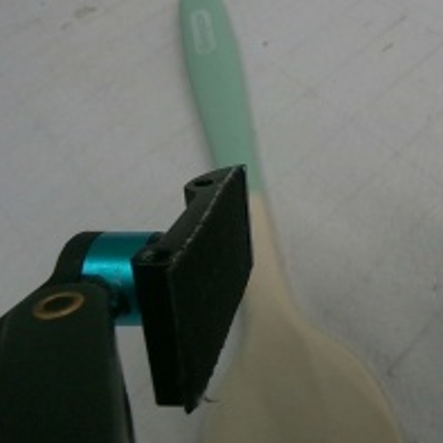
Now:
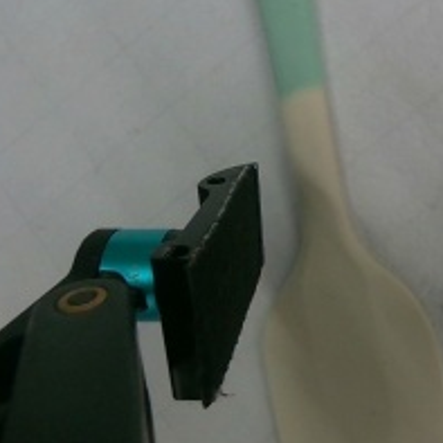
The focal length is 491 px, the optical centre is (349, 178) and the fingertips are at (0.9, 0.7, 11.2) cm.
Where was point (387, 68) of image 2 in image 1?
[314, 178]
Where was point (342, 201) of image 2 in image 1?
[282, 284]
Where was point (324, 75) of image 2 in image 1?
[263, 188]
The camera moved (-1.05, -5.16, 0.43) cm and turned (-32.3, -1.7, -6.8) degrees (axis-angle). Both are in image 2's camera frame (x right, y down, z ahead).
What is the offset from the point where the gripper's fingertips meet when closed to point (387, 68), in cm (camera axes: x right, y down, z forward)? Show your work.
Same point in image 1: (314, 178)
Lens distortion: small
Corrected for the turn = (314, 178) rotated by (32.3, 1.7, 6.8) degrees = (343, -136)
Shift in y = -136 - 68 = -204 px
Pixels from centre = -136 - 178 = -314 px
Depth = (focal length * move down - pixels from centre * move ahead) / shift = (491 * (-5.16) - (-314) * 0.43) / (-204) = (-2533.56 - (-135.02)) / (-204) = -2398.54 / (-204) = 11.8 cm
Right of the camera = (x - centre x) * depth / focal length = (387 - 349) * 11.8 / 491 = 0.9 cm
Down from the camera = (y - centre y) * depth / focal length = (68 - 178) * 11.8 / 491 = -2.6 cm
From the fingertips = (right, down, depth) - fingertips = (0.9, -2.6, 11.8) - (0.9, 0.7, 11.2) = (0.0, -3.3, 0.6) cm
Between the fingers? no
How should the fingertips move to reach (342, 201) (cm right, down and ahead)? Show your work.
Same point in image 1: (282, 284)
Lens distortion: small
Corrected for the turn = (282, 284) rotated by (32.3, 1.7, 6.8) degrees = (299, -10)
Shift in y = -10 - 201 = -211 px
Pixels from centre = -10 - 178 = -188 px
Depth = (focal length * move down - pixels from centre * move ahead) / shift = (491 * (-5.16) - (-188) * 0.43) / (-211) = (-2533.56 - (-80.84)) / (-211) = -2452.72 / (-211) = 11.6 cm
Right of the camera = (x - centre x) * depth / focal length = (342 - 349) * 11.6 / 491 = -0.2 cm
Down from the camera = (y - centre y) * depth / focal length = (201 - 178) * 11.6 / 491 = 0.5 cm
From the fingertips = (right, down, depth) - fingertips = (-0.2, 0.5, 11.6) - (0.9, 0.7, 11.2) = (-1.1, -0.2, 0.4) cm
Between the fingers? yes
